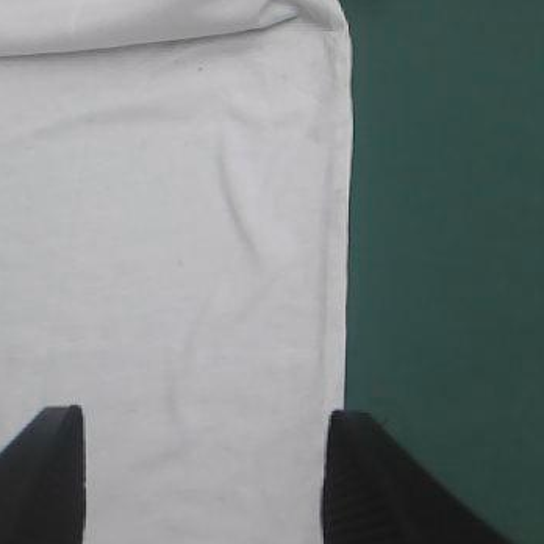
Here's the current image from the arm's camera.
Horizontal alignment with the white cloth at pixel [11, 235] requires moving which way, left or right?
left
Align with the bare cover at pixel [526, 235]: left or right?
right
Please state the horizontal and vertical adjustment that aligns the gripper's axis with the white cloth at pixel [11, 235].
0.108 m to the left and 0.071 m down
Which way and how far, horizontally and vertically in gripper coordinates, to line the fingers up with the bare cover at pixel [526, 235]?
0.163 m to the right and 0.052 m down
